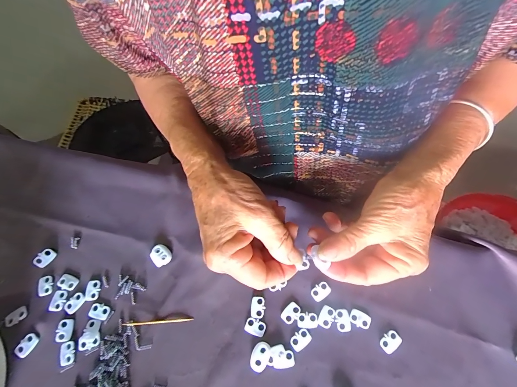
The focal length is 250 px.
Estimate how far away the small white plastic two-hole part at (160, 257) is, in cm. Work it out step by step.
Opposite edges: (153, 246), (167, 264)
Actual size ≈ 2.3 cm
Apparent size = √((167 - 153)² + (264 - 246)²) = 23 px
Distance from the camera = focal length × actual size / apparent size = 250 × 2.3 / 23 = 25.0 cm
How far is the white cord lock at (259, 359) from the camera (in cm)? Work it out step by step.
Opposite edges: (264, 341), (256, 372)
Actual size ≈ 2.8 cm
Apparent size = √((264 - 256)² + (372 - 341)²) = 32 px
Distance from the camera = focal length × actual size / apparent size = 250 × 2.8 / 32 = 21.9 cm
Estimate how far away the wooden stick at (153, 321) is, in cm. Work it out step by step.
Opposite edges: (121, 324), (194, 319)
Actual size ≈ 6.7 cm
Apparent size = √((194 - 121)² + (324 - 319)²) = 73 px
Distance from the camera = focal length × actual size / apparent size = 250 × 6.7 / 73 = 22.9 cm
